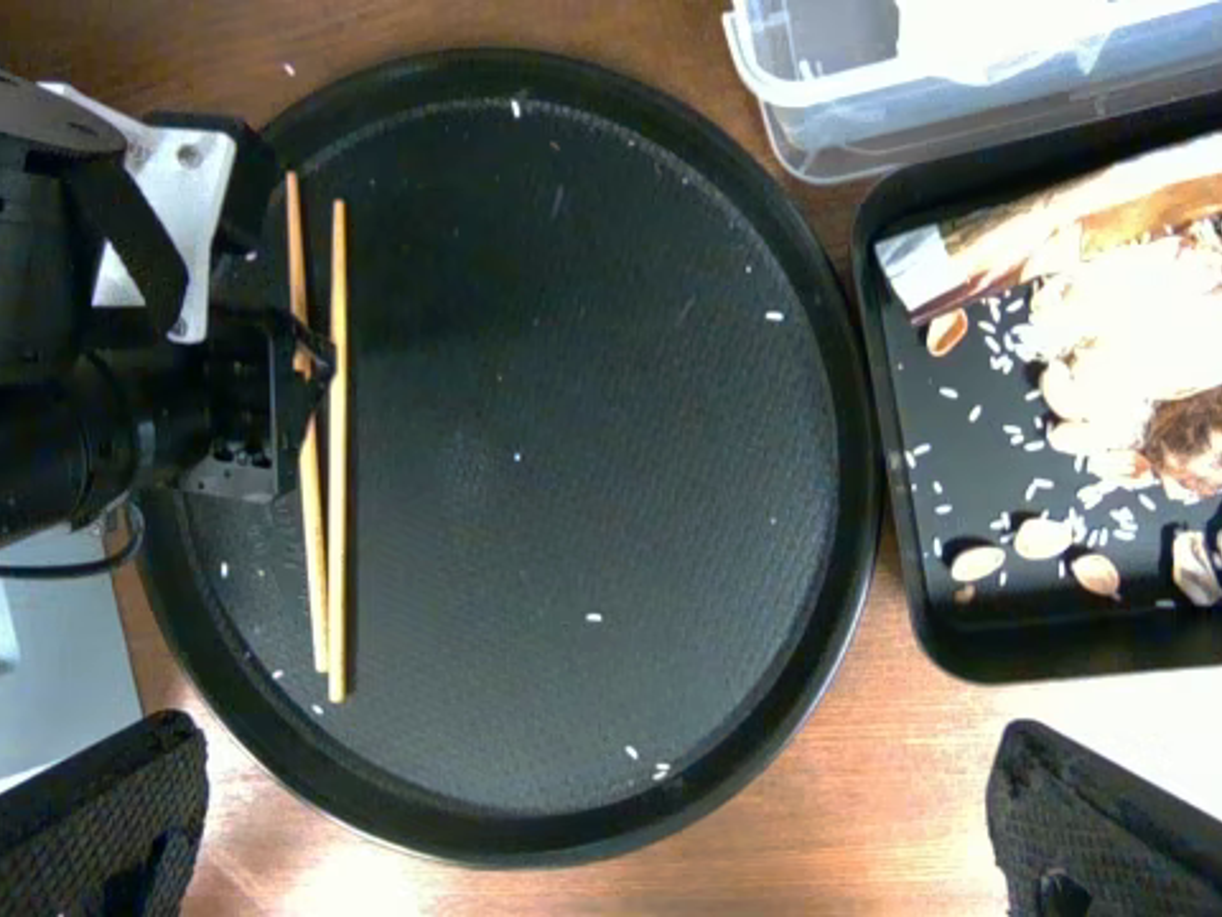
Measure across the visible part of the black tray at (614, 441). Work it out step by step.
Physical size ≈ 35.8 cm
Opposite edges: (406, 848), (654, 93)
Size in the image = √((654 − 406)² + (848 − 93)²) = 795 px
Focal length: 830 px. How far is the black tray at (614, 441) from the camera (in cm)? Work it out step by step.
Distance from the camera = focal length × physical size ÷ size in the image = 830 × 35.8 ÷ 795 = 37.4 cm
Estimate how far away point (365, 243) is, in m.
0.387
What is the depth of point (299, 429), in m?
0.297
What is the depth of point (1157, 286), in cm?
29.4
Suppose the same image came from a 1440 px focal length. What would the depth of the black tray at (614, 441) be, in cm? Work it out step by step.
Distance from the camera = focal length × physical size ÷ size in the image = 1440 × 35.8 ÷ 795 = 64.8 cm
